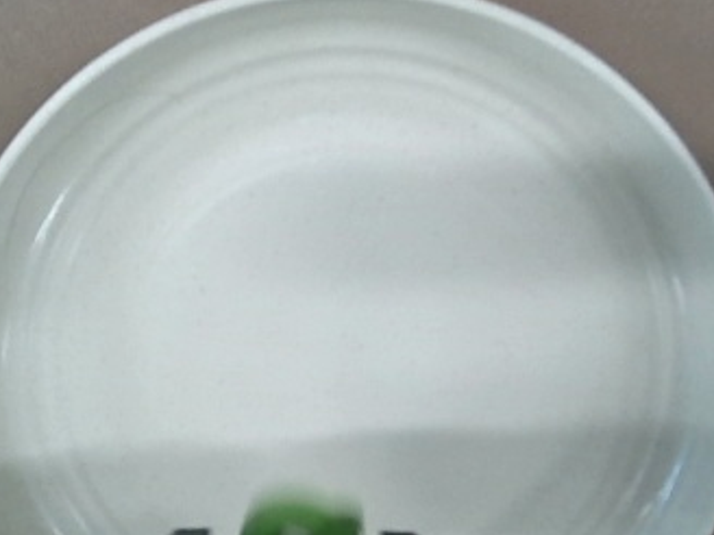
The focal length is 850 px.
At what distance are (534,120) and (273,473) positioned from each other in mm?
117

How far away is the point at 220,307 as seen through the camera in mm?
221

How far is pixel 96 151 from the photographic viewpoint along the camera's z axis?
0.202 m

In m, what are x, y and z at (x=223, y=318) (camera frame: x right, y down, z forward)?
(-0.035, 0.014, 0.222)

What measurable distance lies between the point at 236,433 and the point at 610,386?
0.102 m

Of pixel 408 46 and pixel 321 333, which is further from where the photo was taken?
pixel 321 333

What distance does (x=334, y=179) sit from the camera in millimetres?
214

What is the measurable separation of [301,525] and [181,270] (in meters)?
0.079

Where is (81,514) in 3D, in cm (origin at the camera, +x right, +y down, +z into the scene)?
(-7.5, 6.8, 22.8)

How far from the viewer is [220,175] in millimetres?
213

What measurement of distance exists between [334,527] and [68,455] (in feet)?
0.301

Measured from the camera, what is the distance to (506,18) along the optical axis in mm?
184

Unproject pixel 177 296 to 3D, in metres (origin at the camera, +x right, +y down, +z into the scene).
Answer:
(-0.047, 0.008, 0.220)

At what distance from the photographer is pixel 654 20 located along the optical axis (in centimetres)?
21.2

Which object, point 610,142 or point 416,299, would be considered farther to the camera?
point 416,299

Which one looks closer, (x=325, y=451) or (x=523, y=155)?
(x=523, y=155)

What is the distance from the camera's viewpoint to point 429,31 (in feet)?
0.635

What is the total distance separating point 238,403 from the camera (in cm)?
22.7

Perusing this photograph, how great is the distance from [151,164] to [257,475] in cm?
8.9

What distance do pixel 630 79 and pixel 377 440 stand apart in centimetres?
11.6

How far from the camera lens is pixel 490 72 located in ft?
0.650
